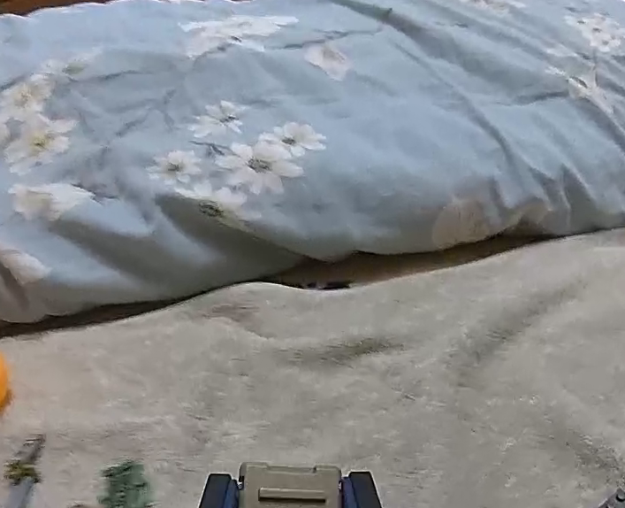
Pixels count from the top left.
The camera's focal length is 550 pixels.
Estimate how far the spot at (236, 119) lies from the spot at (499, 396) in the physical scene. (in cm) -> Straight line: 26.8 cm.
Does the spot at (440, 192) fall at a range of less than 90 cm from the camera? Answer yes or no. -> yes
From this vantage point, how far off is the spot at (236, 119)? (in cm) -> Roughly 39.6 cm.
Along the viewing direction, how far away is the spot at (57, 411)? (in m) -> That's 0.257 m.
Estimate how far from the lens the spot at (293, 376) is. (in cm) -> Depth: 27.3 cm.
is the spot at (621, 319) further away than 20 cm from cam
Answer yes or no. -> yes
